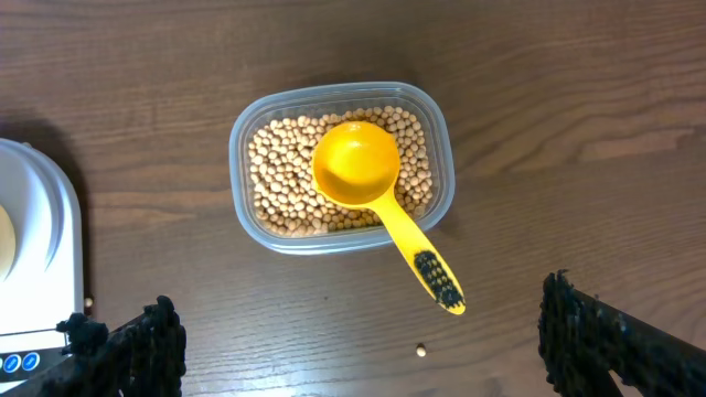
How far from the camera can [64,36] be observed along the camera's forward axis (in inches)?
13.00

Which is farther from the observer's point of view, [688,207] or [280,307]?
[688,207]

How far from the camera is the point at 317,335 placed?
1.032 feet

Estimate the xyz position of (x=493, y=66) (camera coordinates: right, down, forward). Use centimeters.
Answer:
(14.2, -12.8, 35.1)

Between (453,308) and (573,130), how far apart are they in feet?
0.76

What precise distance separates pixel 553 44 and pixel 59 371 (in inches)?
16.99

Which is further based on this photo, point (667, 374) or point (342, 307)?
point (342, 307)

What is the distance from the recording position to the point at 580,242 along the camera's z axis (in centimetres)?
33.6

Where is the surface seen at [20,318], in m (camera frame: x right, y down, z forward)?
(-0.261, 0.097, 0.282)

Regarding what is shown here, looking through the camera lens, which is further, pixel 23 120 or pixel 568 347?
pixel 23 120

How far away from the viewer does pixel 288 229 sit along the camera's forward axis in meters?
0.27

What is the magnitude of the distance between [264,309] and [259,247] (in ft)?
0.18

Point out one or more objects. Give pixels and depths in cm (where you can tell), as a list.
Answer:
- yellow scoop (359,167): 27.0 cm
- clear tub (245,131)

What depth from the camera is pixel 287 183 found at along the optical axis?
0.28 m

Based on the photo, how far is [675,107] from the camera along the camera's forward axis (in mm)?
358

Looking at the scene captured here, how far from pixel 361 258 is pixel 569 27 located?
0.32 meters

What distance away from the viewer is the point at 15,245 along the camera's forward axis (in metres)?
0.27

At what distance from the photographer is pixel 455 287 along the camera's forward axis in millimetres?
239
